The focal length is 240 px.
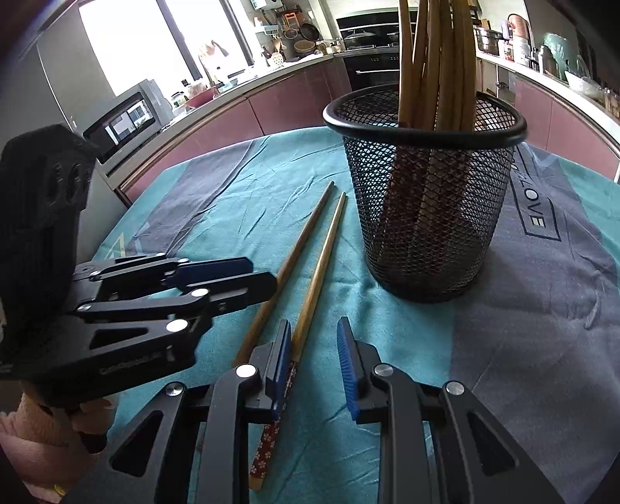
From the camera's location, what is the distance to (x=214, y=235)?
215mm

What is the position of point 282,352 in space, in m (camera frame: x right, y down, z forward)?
(-0.012, 0.034, 0.093)

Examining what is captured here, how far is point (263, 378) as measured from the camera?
79 millimetres

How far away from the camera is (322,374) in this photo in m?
0.113

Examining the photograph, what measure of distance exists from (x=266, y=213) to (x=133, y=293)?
135 millimetres

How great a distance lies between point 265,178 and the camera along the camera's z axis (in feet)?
0.837

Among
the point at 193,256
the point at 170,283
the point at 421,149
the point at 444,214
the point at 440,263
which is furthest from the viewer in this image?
the point at 193,256

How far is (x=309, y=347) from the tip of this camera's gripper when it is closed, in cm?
0.8

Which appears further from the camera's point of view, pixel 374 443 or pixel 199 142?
pixel 199 142

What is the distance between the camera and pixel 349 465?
8.1cm

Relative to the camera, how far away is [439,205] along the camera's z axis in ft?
0.246

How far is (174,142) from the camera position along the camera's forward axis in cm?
62.9

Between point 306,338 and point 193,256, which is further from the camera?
point 193,256

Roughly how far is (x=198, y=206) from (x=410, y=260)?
25.8 cm

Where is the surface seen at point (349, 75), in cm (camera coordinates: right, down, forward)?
(33.7, -171.1, 157.5)

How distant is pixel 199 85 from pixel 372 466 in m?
1.685

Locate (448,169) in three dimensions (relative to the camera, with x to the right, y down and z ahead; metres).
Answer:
(0.043, -0.031, 0.062)

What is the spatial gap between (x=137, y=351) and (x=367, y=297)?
0.379ft

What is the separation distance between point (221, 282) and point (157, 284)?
54 millimetres

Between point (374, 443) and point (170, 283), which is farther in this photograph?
point (170, 283)

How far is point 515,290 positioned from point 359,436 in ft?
0.387

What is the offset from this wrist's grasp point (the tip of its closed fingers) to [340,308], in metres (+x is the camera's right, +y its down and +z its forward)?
(0.015, -0.014, 0.004)

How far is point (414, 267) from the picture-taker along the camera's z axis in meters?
0.108

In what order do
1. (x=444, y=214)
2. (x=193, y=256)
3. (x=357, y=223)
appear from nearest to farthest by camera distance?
(x=444, y=214) < (x=357, y=223) < (x=193, y=256)

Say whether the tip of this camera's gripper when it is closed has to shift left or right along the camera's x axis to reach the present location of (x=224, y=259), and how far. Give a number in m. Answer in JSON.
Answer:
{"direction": "left", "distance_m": 0.058}

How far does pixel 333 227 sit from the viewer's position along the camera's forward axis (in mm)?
170

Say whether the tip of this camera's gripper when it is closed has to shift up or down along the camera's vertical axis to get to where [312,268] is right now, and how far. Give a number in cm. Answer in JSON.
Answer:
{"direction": "up", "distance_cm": 3.7}
